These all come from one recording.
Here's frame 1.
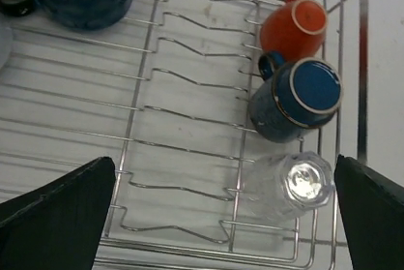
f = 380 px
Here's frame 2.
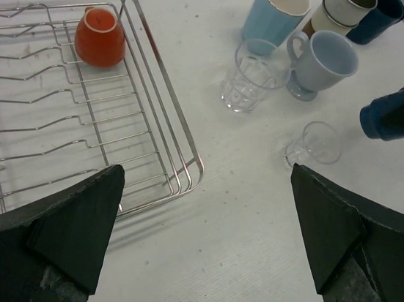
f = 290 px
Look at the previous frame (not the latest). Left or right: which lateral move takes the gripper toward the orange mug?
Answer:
Right
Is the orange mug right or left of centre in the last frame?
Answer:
Left
